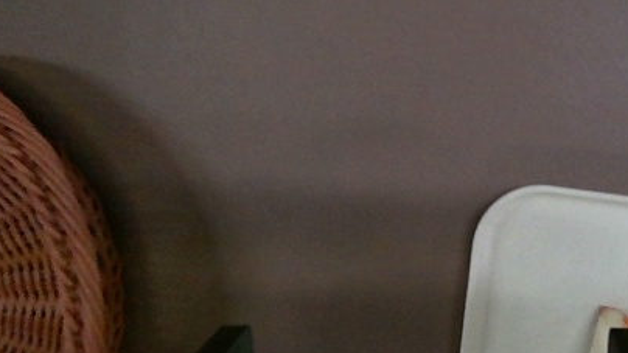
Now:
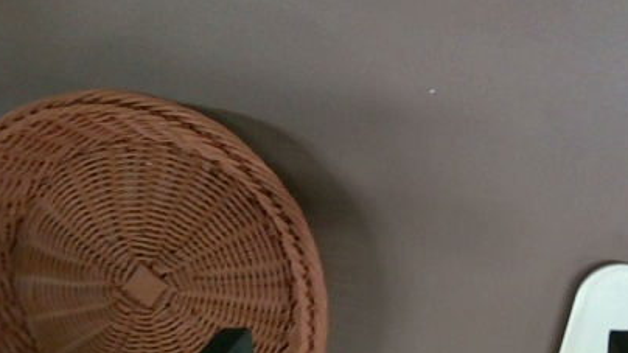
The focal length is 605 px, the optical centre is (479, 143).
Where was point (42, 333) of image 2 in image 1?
out of view
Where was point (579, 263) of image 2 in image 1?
[478, 196]
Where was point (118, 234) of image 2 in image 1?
out of view
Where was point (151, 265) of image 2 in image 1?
out of view
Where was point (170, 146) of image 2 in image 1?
out of view
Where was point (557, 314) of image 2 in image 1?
[458, 275]
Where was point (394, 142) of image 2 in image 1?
[208, 61]
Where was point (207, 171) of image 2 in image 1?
out of view
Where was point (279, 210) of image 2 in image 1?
[18, 150]
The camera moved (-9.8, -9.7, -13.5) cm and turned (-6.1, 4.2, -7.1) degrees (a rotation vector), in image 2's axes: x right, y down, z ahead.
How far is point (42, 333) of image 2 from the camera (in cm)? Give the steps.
Match in image 1: out of view, so can't triangulate
Estimated depth ~ 45.8 cm
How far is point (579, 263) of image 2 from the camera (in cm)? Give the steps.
Match in image 1: (478, 196)
Lens distortion: small
Without the rotation = (478, 196) rotated by (6.1, -4.2, 7.1) degrees = (431, 128)
Parallax in x = 431 - 579 = -148 px
Pixels from centre = 431 - 479 = -48 px
Depth = (focal length * move right - pixels from centre * move ahead) / parallax = (605 * (-9.8) - (-48) * (-13.5)) / (-148) = (-5929 - 648) / (-148) = -6577 / (-148) = 44.4 cm
